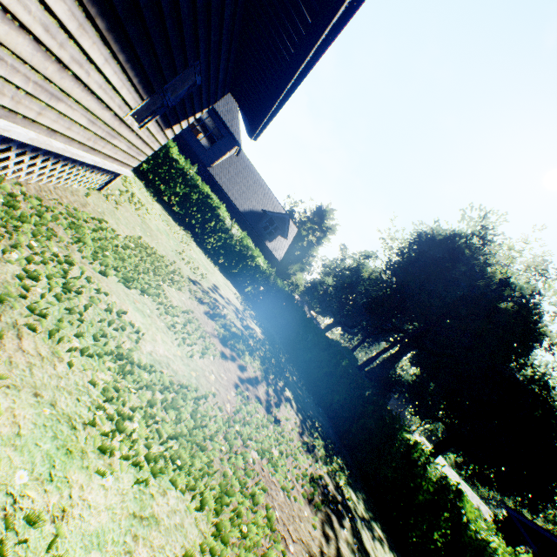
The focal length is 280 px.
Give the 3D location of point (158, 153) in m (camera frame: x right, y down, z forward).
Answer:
(-6.21, -6.48, 14.45)

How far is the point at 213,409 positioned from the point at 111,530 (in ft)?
7.13

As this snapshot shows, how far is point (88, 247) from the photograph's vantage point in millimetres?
4309

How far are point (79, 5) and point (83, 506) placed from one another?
393 centimetres

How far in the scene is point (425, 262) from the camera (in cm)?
3675

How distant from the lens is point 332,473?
6.92m

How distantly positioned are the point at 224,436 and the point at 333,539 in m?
2.79

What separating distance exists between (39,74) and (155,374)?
3.41m

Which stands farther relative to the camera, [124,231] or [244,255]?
[244,255]

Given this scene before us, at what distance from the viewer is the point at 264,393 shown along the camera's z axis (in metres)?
7.03

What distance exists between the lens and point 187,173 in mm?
15234

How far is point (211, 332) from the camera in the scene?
7031 mm

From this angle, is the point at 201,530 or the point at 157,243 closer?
the point at 201,530

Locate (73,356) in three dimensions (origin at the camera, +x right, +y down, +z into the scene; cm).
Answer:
(-195, 74, 265)

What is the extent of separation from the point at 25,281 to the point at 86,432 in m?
1.56

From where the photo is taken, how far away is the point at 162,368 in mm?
3885

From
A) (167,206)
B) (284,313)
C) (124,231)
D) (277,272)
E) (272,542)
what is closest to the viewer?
(272,542)

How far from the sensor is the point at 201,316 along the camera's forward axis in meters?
7.20

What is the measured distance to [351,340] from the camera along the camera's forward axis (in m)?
76.8

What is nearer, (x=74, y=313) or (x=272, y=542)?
(x=74, y=313)

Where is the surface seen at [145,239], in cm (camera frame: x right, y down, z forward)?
(-377, -110, 790)

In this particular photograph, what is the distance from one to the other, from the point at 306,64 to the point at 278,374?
855 cm

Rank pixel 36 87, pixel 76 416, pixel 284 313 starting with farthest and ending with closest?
pixel 284 313 > pixel 36 87 > pixel 76 416
